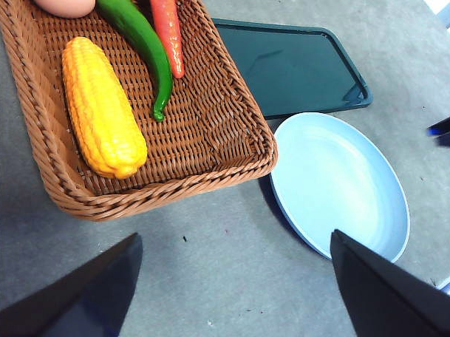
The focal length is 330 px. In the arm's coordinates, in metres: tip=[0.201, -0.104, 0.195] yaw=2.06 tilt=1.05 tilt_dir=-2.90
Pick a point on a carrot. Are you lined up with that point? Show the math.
Carrot: at (167, 23)
Spot straight below the gripper: (145, 330)
Gap right in the image ≈ -0.037 m (measured parallel to the ground, though from here the point appears right of the landing spot)
Gap up in the image ≈ 0.286 m
Image right, in the arm's axes = (cos(yaw), sin(yaw)) = (cos(2.06), sin(2.06)) = (-0.470, 0.883)
Image up, in the arm's axes = (-sin(yaw), cos(yaw)) = (-0.883, -0.470)
Move = gap right * image right + gap up * image up = -0.037 * (-0.470, 0.883) + 0.286 * (-0.883, -0.470) = (-0.235, -0.167) m
Target = tip + move = (0.201, -0.104) + (-0.235, -0.167) = (-0.034, -0.271) m
Length of the move = sqrt((-0.235)^2 + (-0.167)^2) = 0.288 m
Lined up (within 0.02 m)? 0.288 >= 0.02, so no
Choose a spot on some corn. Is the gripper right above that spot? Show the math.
Corn: at (101, 110)
Spot straight below the gripper: (145, 330)
Gap right in the image ≈ -0.071 m
Gap up in the image ≈ 0.140 m
Image right, in the arm's axes = (cos(yaw), sin(yaw)) = (cos(2.06), sin(2.06)) = (-0.470, 0.883)
Image up, in the arm's axes = (-sin(yaw), cos(yaw)) = (-0.883, -0.470)
Move = gap right * image right + gap up * image up = -0.071 * (-0.470, 0.883) + 0.140 * (-0.883, -0.470) = (-0.090, -0.128) m
Target = tip + move = (0.201, -0.104) + (-0.090, -0.128) = (0.111, -0.232) m
Length of the move = sqrt((-0.090)^2 + (-0.128)^2) = 0.156 m
Lined up (within 0.02 m)? 0.156 >= 0.02, so no
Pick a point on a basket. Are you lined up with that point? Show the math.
Basket: at (232, 140)
Spot straight below the gripper: (145, 330)
Gap right in the image ≈ 0.051 m
Gap up in the image ≈ 0.171 m
Image right, in the arm's axes = (cos(yaw), sin(yaw)) = (cos(2.06), sin(2.06)) = (-0.470, 0.883)
Image up, in the arm's axes = (-sin(yaw), cos(yaw)) = (-0.883, -0.470)
Move = gap right * image right + gap up * image up = 0.051 * (-0.470, 0.883) + 0.171 * (-0.883, -0.470) = (-0.175, -0.035) m
Target = tip + move = (0.201, -0.104) + (-0.175, -0.035) = (0.026, -0.139) m
Length of the move = sqrt((-0.175)^2 + (-0.035)^2) = 0.178 m
Lined up (within 0.02 m)? 0.178 >= 0.02, so no
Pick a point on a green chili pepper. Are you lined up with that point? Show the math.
Green chili pepper: at (140, 38)
Spot straight below the gripper: (145, 330)
Gap right in the image ≈ -0.059 m
Gap up in the image ≈ 0.263 m
Image right, in the arm's axes = (cos(yaw), sin(yaw)) = (cos(2.06), sin(2.06)) = (-0.470, 0.883)
Image up, in the arm's axes = (-sin(yaw), cos(yaw)) = (-0.883, -0.470)
Move = gap right * image right + gap up * image up = -0.059 * (-0.470, 0.883) + 0.263 * (-0.883, -0.470) = (-0.204, -0.176) m
Target = tip + move = (0.201, -0.104) + (-0.204, -0.176) = (-0.003, -0.280) m
Length of the move = sqrt((-0.204)^2 + (-0.176)^2) = 0.269 m
Lined up (within 0.02 m)? 0.269 >= 0.02, so no
